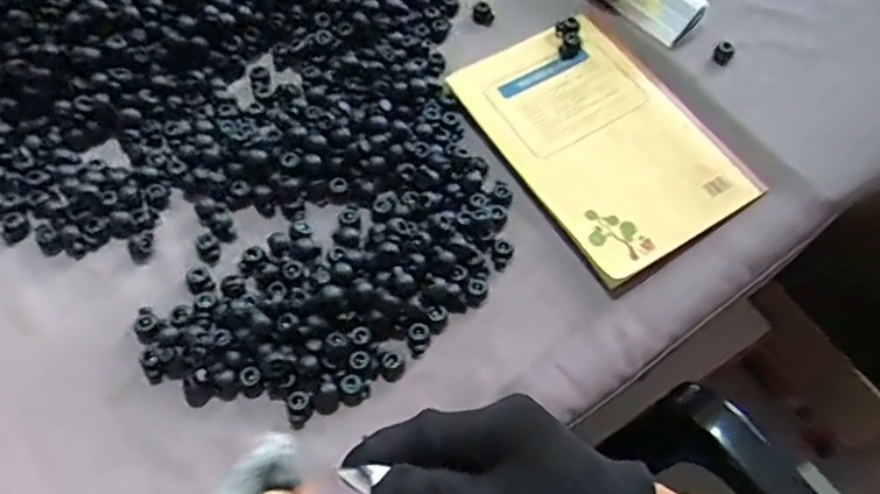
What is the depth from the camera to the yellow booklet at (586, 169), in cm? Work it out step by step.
Edges: (524, 39), (688, 241)
Actual size across the view ≈ 18.9 cm
Size in the image = √((688 - 524)² + (241 - 39)²) = 260 px
Focal length ≈ 710 px
Distance = focal length × actual size / size in the image = 710 × 18.9 / 260 = 51.6 cm
